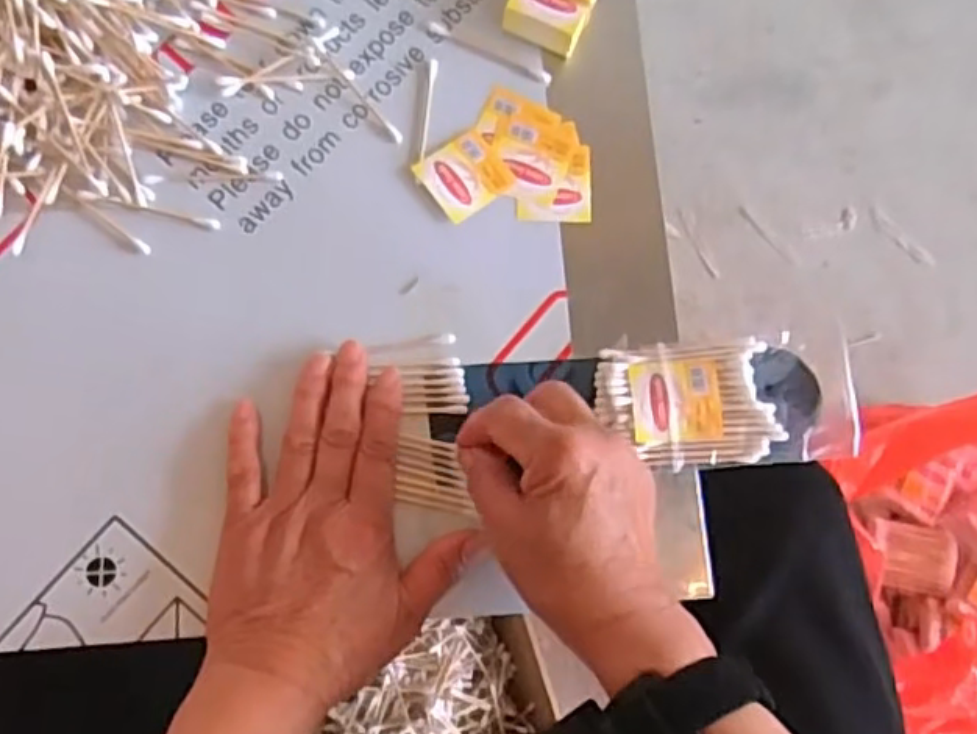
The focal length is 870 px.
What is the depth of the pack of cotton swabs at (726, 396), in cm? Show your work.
Edges: (595, 414), (854, 391)
Physical size ≈ 13.1 cm
Size in the image = √((854 − 595)² + (414 − 391)²) = 260 px
Depth = focal length × physical size / size in the image = 870 × 13.1 / 260 = 43.8 cm
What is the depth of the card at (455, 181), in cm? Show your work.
Edges: (429, 197), (496, 153)
Physical size ≈ 4.2 cm
Size in the image = √((496 − 429)² + (197 − 153)²) = 80 px
Depth = focal length × physical size / size in the image = 870 × 4.2 / 80 = 45.7 cm
